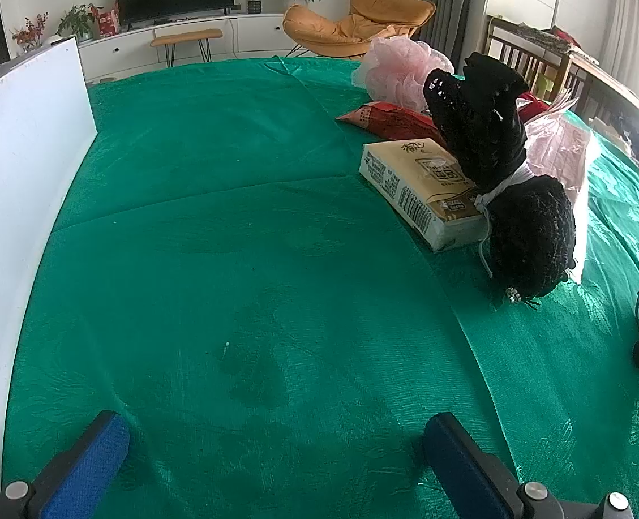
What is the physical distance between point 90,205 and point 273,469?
18.2 centimetres

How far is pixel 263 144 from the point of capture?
238mm

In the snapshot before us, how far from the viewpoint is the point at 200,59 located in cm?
218.7

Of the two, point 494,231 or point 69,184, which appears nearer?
point 494,231

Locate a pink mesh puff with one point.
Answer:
(400, 65)

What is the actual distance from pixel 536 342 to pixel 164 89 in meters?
0.408

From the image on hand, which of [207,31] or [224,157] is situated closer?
[224,157]

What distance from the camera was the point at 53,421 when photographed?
90 millimetres

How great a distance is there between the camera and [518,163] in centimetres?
13.6

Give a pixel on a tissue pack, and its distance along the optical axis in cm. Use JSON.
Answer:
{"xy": [425, 189], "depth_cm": 17.0}

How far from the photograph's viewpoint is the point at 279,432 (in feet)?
0.338

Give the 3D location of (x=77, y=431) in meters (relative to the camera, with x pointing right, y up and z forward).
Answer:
(-0.085, -0.058, 0.090)

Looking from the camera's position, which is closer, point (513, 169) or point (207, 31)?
point (513, 169)

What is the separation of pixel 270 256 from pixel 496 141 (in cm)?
11.5

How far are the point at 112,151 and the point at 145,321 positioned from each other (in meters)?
0.175

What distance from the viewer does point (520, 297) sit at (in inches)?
6.03

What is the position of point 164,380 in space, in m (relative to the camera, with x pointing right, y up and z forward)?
(-0.055, -0.042, 0.110)

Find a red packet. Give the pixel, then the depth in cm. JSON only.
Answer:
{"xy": [389, 119], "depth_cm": 24.8}

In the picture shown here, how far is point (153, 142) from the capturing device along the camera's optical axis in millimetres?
237

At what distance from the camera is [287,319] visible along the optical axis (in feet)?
0.443
